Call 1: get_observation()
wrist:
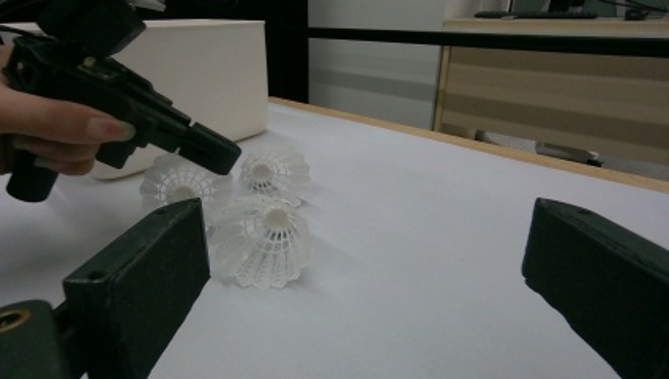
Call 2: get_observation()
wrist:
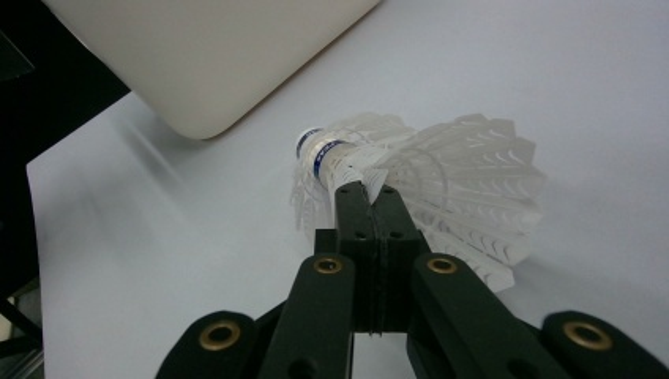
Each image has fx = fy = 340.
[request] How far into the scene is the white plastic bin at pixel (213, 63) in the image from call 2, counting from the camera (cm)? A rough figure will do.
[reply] 24
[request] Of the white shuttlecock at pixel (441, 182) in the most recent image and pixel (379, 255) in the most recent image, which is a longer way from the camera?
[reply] white shuttlecock at pixel (441, 182) in the most recent image
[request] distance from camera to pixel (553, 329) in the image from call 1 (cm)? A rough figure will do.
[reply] 19
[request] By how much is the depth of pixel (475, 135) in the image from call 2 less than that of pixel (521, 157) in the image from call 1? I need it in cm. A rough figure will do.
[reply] 29
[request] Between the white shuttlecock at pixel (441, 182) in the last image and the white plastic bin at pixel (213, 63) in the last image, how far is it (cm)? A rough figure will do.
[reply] 19
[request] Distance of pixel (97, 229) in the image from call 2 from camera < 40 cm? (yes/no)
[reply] yes
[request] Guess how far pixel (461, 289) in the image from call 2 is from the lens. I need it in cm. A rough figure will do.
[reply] 6
